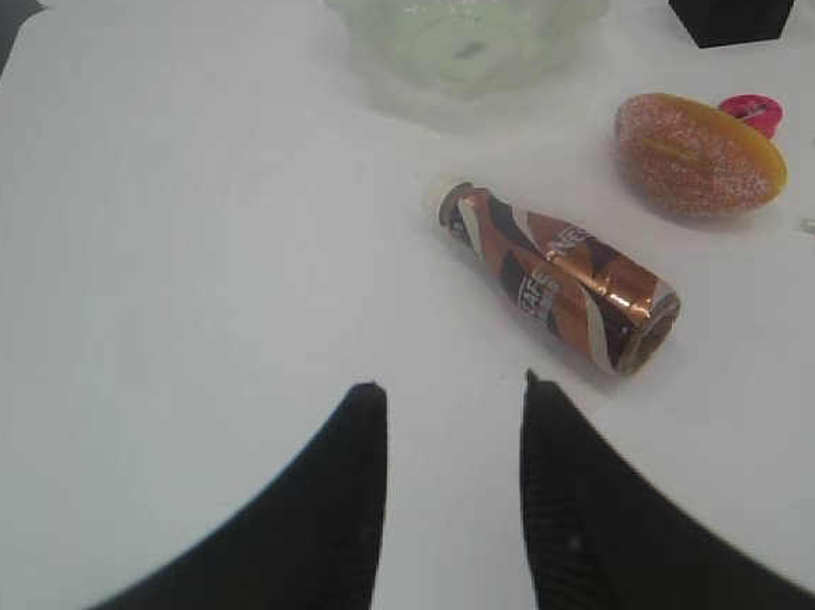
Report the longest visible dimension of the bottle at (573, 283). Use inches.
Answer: 6.5
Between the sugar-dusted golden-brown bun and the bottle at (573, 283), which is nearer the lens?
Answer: bottle
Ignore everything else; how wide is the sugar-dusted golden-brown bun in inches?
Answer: 2.6
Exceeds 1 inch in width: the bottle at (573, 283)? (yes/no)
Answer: Yes
